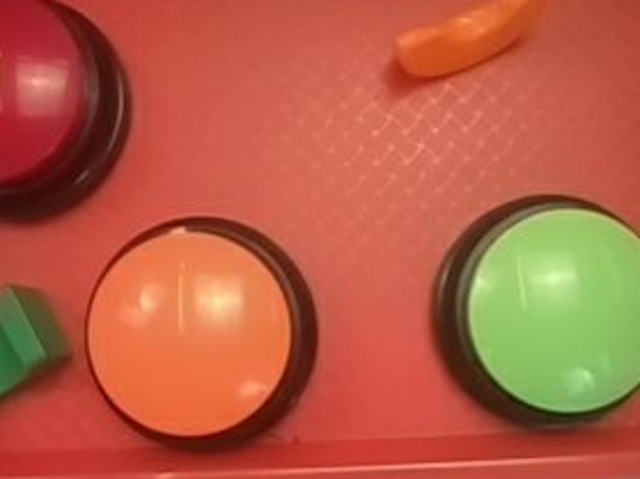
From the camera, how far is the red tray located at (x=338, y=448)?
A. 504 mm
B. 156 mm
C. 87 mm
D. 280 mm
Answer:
D
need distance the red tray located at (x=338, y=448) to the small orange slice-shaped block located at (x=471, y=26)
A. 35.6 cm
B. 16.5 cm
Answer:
B
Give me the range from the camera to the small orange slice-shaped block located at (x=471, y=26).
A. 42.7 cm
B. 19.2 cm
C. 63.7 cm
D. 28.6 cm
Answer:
D
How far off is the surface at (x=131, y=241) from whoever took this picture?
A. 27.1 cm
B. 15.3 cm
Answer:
A
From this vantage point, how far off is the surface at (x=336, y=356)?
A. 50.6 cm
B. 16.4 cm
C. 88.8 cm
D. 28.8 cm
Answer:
D
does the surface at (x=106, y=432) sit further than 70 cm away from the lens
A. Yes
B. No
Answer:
B
